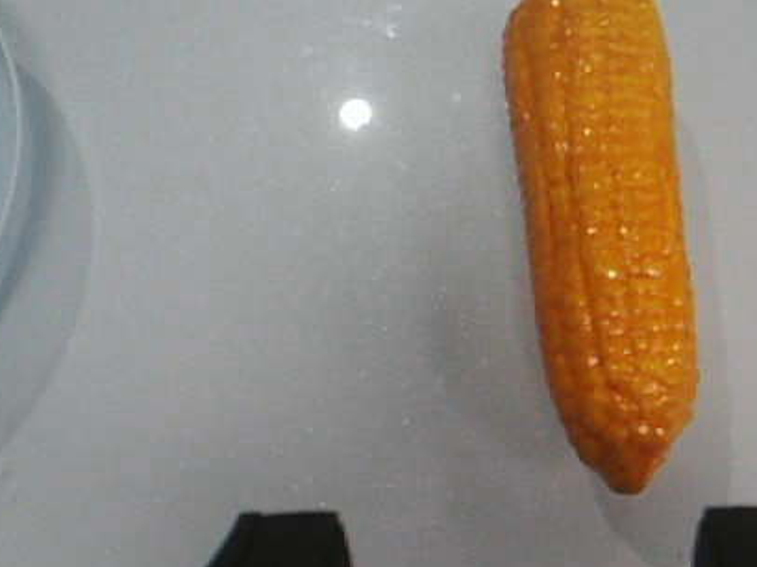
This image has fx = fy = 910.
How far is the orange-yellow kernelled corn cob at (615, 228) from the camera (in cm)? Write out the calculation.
True size ≈ 3.6 cm
Edge pixels: (528, 240), (681, 220)
Size in the image = √((681 - 528)² + (240 - 220)²) = 154 px
Distance from the camera = focal length · true size / size in the image = 910 · 3.6 / 154 = 21.3 cm
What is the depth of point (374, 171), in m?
0.27
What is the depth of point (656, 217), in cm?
21.3
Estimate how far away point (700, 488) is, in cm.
23.5
